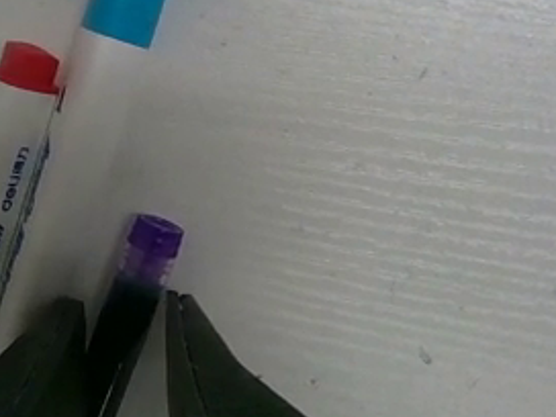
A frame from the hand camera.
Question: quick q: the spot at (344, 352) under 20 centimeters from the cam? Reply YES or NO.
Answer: YES

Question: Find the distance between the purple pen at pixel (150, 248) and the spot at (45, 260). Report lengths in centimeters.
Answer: I'd say 1.9 centimeters.

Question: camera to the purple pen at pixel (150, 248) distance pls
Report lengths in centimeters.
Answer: Somewhere near 14.5 centimeters.

